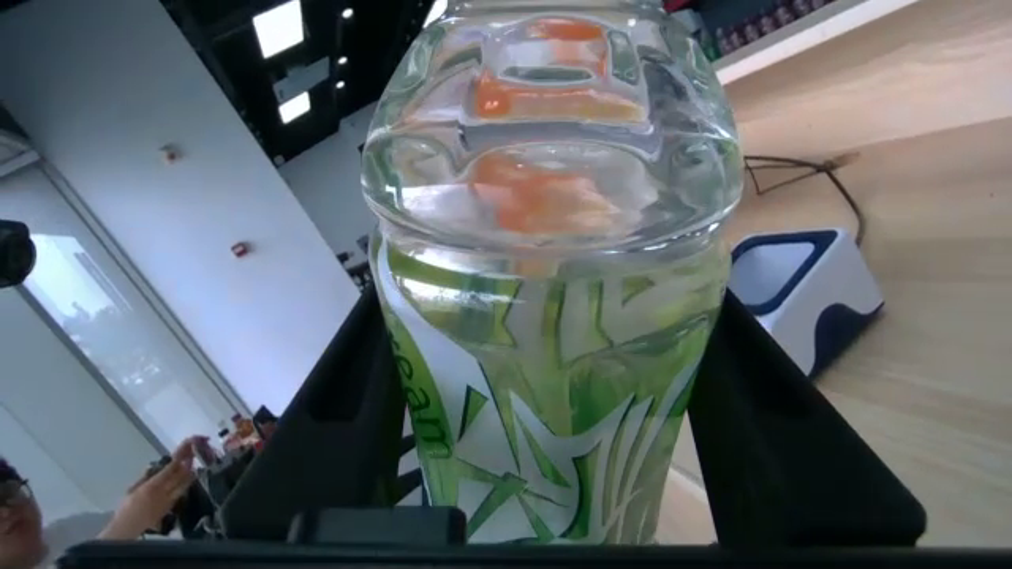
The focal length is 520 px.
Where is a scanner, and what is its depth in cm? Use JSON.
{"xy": [807, 277], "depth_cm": 33.7}
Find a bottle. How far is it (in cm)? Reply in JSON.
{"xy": [552, 316], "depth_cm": 7.8}
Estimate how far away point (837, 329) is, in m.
0.35
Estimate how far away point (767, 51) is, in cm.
56.7
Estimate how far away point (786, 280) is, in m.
0.35
